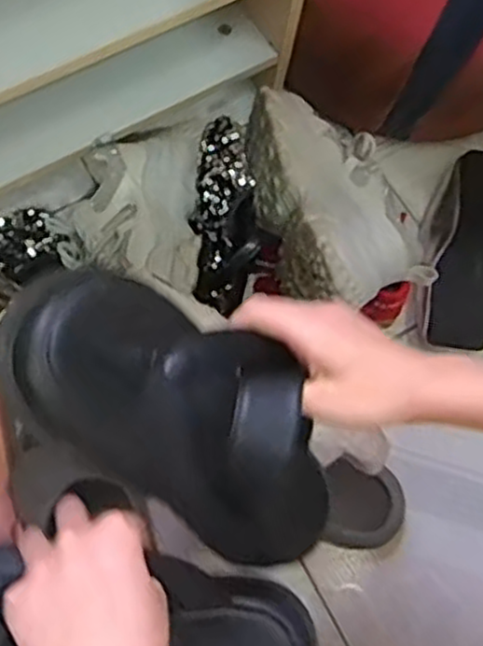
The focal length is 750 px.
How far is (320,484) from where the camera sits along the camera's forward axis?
53.1 centimetres

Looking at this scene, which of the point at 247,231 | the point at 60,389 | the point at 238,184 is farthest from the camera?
the point at 247,231

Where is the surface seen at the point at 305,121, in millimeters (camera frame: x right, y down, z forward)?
(62, -197, 718)

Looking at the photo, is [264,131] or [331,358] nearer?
[331,358]

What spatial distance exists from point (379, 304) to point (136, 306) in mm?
349

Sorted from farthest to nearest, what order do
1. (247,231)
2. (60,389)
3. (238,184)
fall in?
(247,231), (238,184), (60,389)

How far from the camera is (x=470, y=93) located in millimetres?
876

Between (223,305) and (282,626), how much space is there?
1.014ft

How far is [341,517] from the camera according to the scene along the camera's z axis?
0.730m

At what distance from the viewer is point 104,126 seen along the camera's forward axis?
84.7 cm

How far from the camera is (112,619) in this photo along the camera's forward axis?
0.372 metres

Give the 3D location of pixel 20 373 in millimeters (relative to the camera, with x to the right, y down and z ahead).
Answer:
(-122, 27, 415)

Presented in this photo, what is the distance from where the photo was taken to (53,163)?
0.838m

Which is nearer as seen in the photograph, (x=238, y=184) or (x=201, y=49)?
(x=238, y=184)

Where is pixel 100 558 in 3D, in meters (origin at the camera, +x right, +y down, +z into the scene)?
(-0.071, 0.115, 0.390)

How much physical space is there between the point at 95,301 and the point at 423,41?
0.437m

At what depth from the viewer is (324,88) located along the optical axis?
86.1 cm

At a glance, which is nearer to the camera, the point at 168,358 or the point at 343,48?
the point at 168,358

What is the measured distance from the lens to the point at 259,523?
0.477 m

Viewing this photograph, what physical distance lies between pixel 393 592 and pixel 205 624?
321mm

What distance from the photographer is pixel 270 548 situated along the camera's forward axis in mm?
493

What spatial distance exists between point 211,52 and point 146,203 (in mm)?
231

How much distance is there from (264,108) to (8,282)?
299 millimetres
